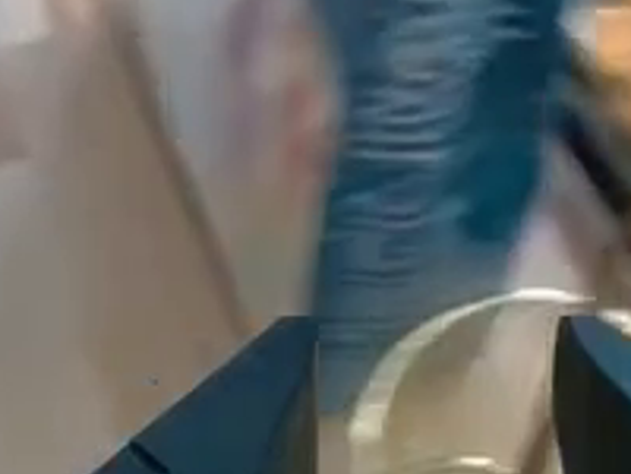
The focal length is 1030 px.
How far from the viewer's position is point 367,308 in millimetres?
252

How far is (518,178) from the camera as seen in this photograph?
236 millimetres

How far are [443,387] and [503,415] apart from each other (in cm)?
2.0

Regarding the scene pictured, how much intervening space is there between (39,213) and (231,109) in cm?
11.0

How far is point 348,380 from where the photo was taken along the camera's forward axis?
287 mm

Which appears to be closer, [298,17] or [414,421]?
[298,17]

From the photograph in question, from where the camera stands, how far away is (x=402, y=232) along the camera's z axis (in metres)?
0.226

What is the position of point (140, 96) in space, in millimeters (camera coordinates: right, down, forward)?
(-64, -52, 380)

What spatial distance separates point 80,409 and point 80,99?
12.2 centimetres

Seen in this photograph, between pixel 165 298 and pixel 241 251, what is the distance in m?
0.042

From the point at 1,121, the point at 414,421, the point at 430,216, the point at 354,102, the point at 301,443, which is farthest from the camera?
the point at 1,121

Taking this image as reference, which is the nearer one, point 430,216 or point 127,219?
point 430,216

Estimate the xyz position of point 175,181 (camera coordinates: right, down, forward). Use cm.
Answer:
(-4.8, -1.9, 36.1)

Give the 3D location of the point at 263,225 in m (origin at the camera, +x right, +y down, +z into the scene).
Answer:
(-0.013, -0.003, 0.267)

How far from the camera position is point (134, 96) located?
1.246 ft

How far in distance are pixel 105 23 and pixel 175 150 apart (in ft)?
0.233

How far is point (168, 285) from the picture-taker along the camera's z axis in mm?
337

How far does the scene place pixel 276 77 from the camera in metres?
0.223

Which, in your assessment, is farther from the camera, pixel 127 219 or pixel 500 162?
pixel 127 219

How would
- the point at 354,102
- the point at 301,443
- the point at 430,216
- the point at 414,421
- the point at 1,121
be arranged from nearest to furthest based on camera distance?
the point at 301,443
the point at 354,102
the point at 430,216
the point at 414,421
the point at 1,121

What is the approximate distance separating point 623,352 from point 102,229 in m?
0.271

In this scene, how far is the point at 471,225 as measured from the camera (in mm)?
240

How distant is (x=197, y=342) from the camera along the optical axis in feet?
1.071
